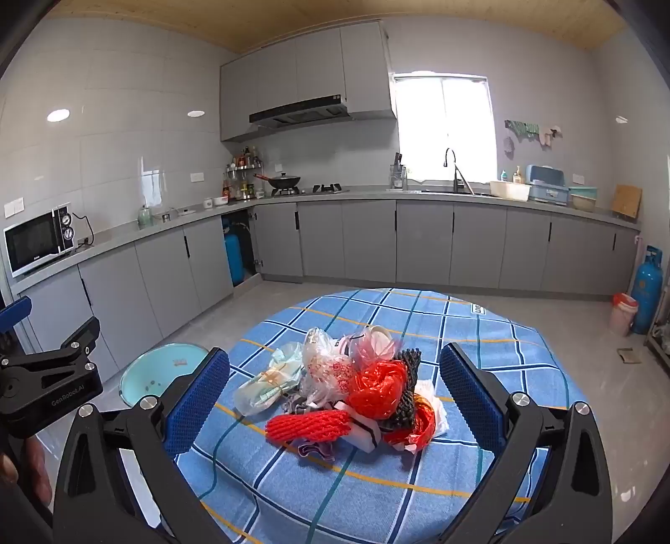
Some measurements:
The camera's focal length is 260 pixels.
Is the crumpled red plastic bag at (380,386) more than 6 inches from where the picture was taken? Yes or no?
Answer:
Yes.
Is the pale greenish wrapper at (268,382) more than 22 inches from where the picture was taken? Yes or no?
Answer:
No.
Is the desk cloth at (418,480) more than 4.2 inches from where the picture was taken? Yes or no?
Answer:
Yes.
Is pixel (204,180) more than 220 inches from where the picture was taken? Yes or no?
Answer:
No.
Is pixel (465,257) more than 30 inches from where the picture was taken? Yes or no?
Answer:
Yes.
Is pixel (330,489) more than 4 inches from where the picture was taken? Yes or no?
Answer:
Yes.
